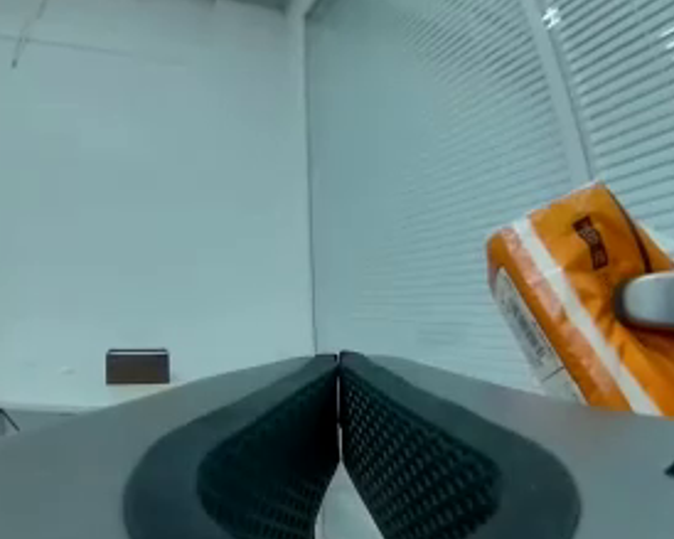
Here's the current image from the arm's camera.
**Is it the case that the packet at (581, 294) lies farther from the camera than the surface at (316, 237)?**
Nope.

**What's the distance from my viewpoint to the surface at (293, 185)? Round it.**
5 feet.

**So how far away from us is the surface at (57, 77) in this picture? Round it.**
4 feet.

